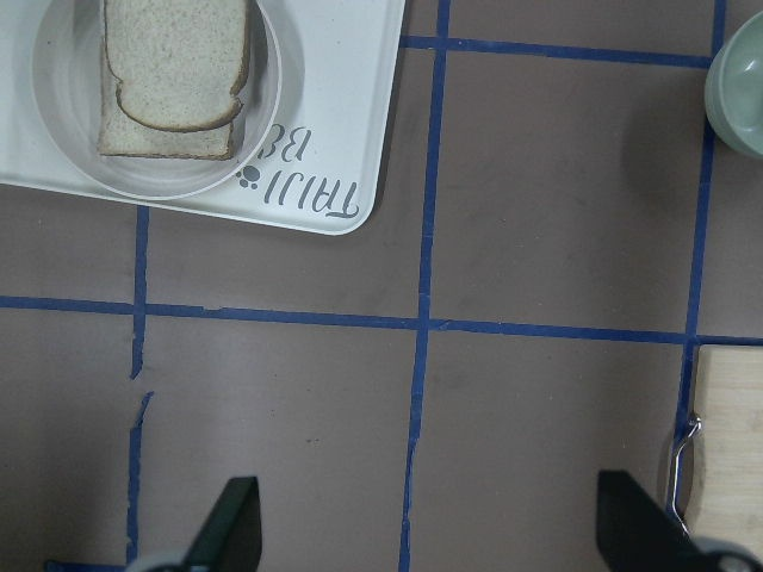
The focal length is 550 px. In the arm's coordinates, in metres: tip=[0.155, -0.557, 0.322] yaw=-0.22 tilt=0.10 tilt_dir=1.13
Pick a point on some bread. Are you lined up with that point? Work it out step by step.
Bread: at (175, 53)
Spot straight below the gripper: (391, 348)
Offset right in the picture ~ -0.161 m
Offset up in the picture ~ 0.235 m
Picture right, in the arm's axes = (cos(yaw), sin(yaw)) = (cos(-0.22), sin(-0.22)) = (0.976, -0.218)
Picture up, in the arm's axes = (-sin(yaw), cos(yaw)) = (0.218, 0.976)
Move = offset right * picture right + offset up * picture up = -0.161 * (0.976, -0.218) + 0.235 * (0.218, 0.976) = (-0.106, 0.264) m
New position = tip + move = (0.155, -0.557) + (-0.106, 0.264) = (0.049, -0.293) m
Length of the move = sqrt((-0.106)**2 + 0.264**2) = 0.284 m
Lined up (within 0.02 m)? 0.284 >= 0.02, so no
